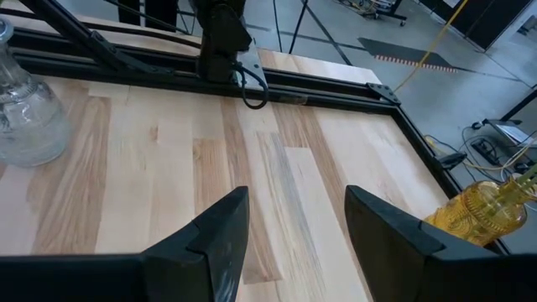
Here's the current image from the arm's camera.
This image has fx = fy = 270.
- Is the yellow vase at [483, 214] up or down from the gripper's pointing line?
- down
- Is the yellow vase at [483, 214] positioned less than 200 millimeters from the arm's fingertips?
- no
